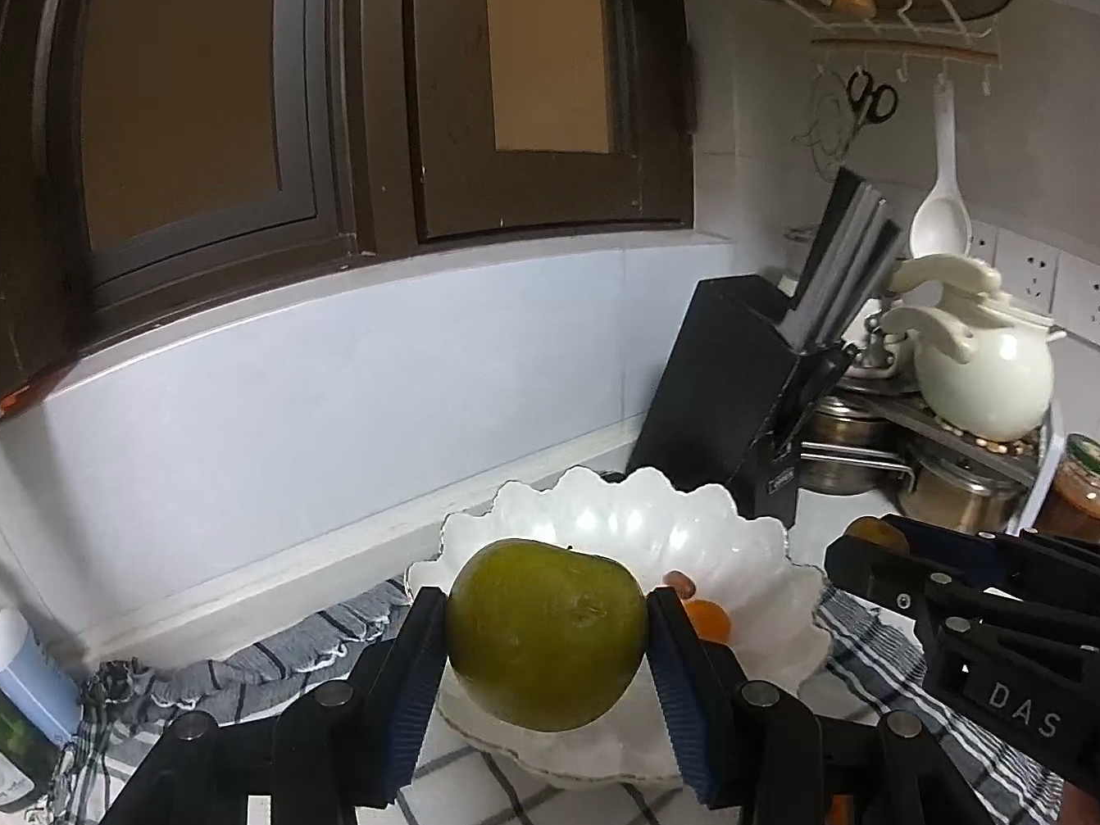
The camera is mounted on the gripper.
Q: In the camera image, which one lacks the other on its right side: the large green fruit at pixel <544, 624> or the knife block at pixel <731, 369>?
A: the knife block
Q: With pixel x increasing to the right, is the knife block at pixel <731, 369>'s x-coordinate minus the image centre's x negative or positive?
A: positive
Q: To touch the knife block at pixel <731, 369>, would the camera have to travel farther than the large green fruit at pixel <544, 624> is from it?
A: yes
